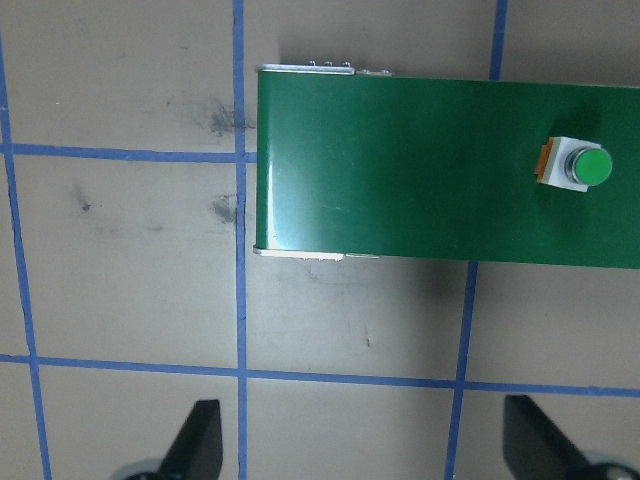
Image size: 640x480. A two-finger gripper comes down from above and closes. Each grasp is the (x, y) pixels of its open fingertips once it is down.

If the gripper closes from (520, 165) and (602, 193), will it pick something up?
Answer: Yes

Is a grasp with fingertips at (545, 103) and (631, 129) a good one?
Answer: No

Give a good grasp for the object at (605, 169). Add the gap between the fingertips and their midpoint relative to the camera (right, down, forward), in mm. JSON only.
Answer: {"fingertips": [[549, 195], [575, 130]], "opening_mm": 54, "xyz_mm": [189, -59, 368]}

